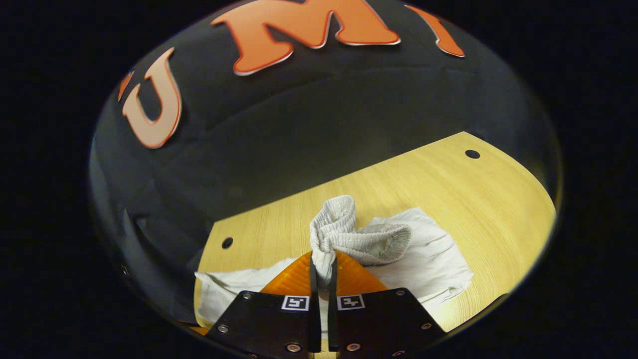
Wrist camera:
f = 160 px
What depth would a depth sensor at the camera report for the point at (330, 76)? I'd estimate 0.228 metres.
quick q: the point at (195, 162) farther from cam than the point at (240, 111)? yes
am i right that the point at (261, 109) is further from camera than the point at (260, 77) yes
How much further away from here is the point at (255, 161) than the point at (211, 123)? By about 0.091 metres.
